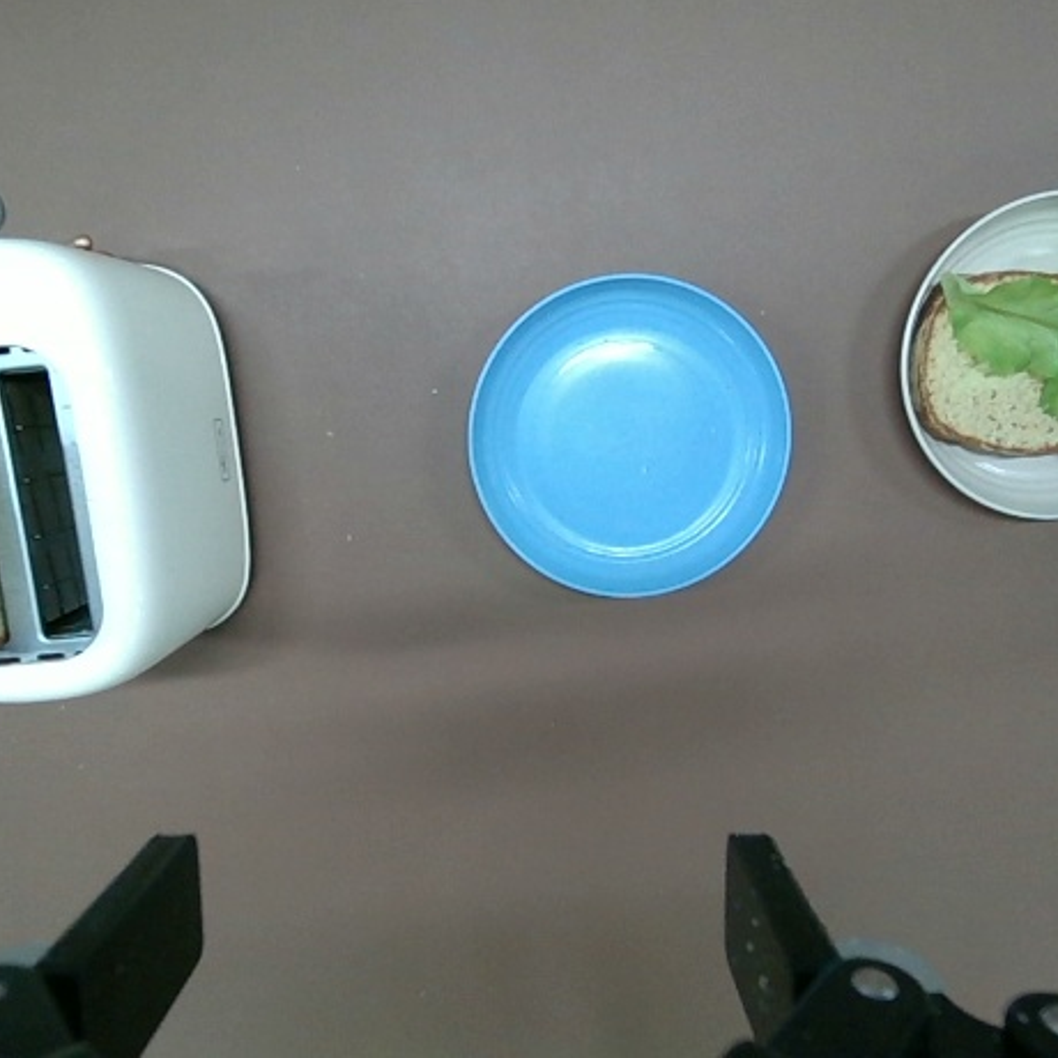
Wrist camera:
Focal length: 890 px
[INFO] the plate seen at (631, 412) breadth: 0.20 m
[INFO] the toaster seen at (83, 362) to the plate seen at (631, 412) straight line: 0.31 m
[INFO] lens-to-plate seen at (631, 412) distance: 0.56 m
